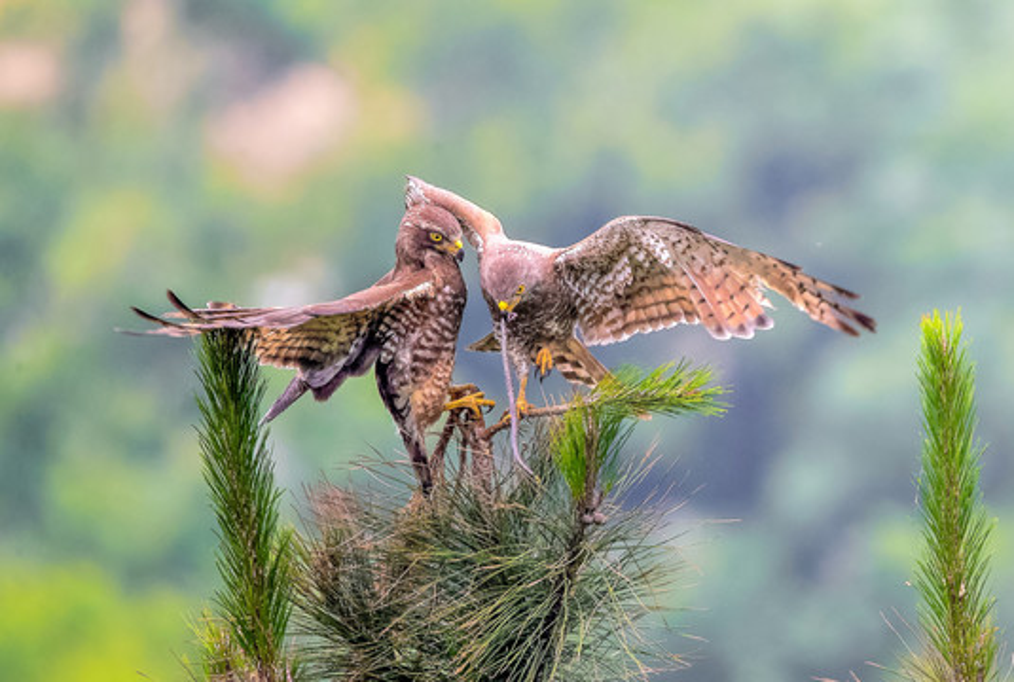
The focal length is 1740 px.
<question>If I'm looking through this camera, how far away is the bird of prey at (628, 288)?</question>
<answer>Roughly 2595 mm.</answer>
